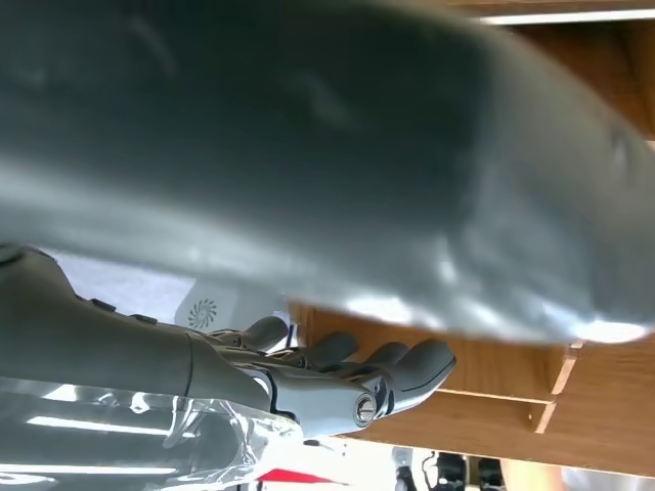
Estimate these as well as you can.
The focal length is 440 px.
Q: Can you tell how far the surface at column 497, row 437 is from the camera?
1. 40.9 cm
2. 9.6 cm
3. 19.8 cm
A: 3. 19.8 cm
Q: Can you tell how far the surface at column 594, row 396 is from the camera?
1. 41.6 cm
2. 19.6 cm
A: 2. 19.6 cm
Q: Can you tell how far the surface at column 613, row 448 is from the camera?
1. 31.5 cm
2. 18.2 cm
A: 2. 18.2 cm
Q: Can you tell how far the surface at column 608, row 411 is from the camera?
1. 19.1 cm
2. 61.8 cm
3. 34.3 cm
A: 1. 19.1 cm
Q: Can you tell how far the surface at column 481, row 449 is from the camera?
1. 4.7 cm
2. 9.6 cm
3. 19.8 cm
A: 3. 19.8 cm
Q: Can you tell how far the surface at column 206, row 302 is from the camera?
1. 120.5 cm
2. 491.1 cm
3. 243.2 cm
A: 1. 120.5 cm
